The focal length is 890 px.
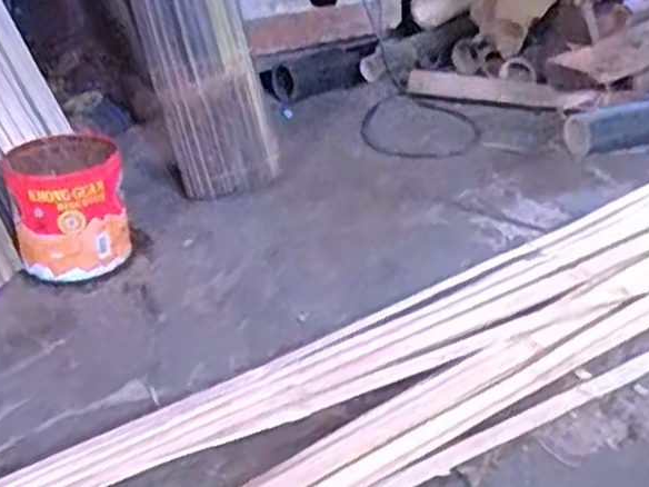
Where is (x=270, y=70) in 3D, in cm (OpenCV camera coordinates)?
(-10.3, -33.0, 170.3)

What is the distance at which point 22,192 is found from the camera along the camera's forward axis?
3.872ft

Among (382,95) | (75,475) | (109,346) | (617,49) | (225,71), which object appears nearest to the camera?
(75,475)

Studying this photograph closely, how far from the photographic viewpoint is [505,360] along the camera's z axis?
3.267 ft

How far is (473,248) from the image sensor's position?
1230 mm

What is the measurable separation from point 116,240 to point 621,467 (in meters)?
0.709

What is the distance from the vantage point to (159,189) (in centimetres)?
132.2

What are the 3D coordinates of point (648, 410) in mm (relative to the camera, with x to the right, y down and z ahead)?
(341, 176, 943)

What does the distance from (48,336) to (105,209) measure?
0.188m

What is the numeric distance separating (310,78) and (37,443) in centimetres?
99.6

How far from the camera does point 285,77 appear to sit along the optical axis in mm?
1710

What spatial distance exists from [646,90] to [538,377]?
33.78 inches

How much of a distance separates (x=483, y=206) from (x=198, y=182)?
1.405 feet

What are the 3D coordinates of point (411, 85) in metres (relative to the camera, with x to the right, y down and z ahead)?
(0.176, -0.319, 1.800)

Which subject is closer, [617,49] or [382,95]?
[617,49]

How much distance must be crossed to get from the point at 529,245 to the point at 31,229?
666 millimetres

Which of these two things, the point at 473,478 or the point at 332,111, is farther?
the point at 332,111

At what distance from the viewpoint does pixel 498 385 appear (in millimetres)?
966

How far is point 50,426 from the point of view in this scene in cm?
95.3

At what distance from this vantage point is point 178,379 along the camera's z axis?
3.309ft

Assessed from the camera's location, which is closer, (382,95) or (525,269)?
(525,269)

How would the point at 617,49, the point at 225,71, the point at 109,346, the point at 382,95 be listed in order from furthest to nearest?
the point at 382,95 > the point at 617,49 > the point at 225,71 > the point at 109,346

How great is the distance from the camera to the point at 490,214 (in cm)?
130.7
